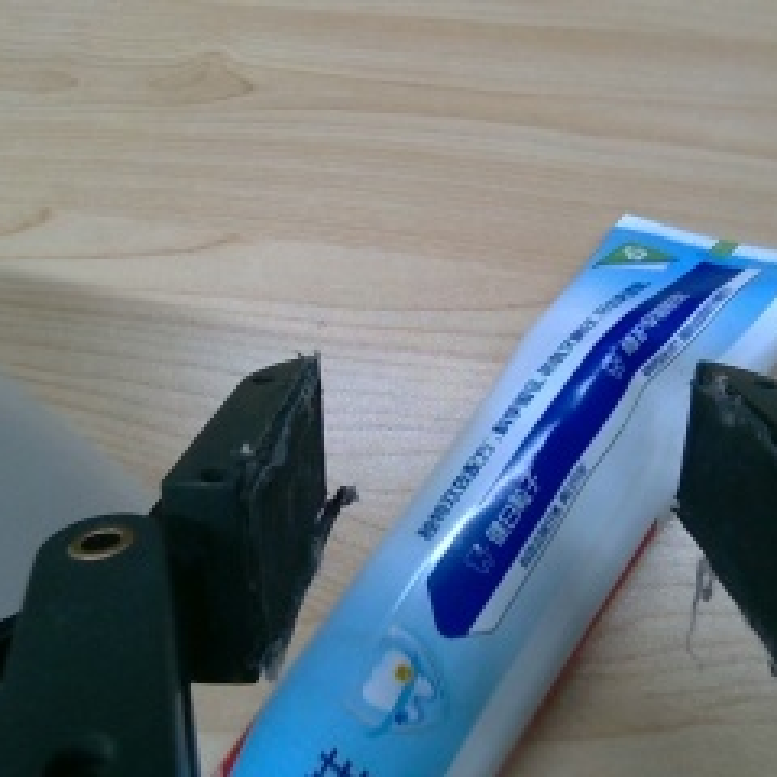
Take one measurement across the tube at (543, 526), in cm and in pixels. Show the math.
Real span ~ 4.0 cm
Edges: (447, 457), (615, 578)
Span in the image = sqrt((615 - 447)**2 + (578 - 457)**2) = 207 px
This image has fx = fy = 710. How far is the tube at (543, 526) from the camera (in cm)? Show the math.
Depth = focal length * real span / span in the image = 710 * 4.0 / 207 = 13.7 cm
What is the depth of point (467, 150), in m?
0.212
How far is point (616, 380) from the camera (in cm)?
14.0
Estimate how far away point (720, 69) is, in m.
0.217
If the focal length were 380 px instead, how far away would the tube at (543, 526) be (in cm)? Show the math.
Depth = focal length * real span / span in the image = 380 * 4.0 / 207 = 7.3 cm
